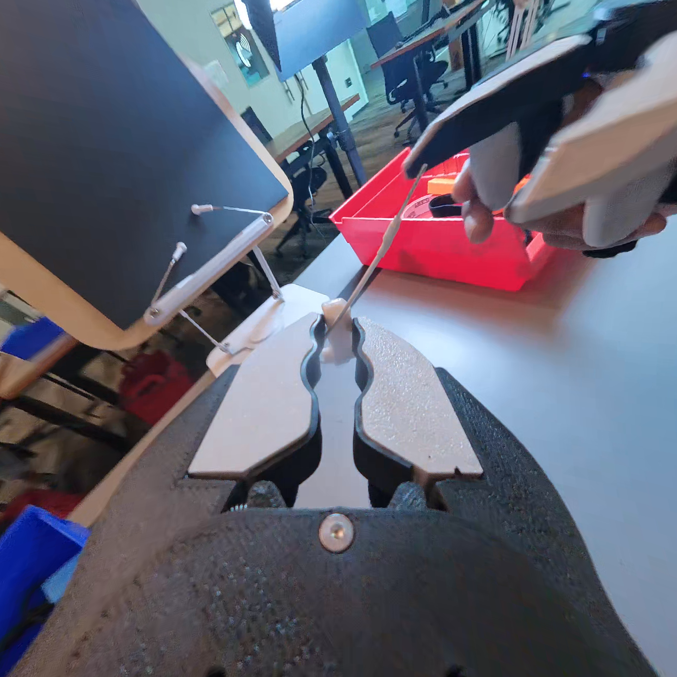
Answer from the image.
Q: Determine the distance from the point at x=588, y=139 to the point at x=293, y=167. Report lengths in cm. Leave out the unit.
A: 201.3
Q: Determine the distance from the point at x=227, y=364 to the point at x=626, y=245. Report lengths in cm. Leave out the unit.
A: 49.7
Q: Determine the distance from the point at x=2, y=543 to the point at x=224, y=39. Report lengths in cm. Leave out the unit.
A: 554.0
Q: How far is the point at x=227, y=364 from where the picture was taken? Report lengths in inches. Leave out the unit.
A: 19.4
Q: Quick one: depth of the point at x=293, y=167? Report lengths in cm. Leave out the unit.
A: 178.3
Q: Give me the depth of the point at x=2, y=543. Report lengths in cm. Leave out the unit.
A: 27.9
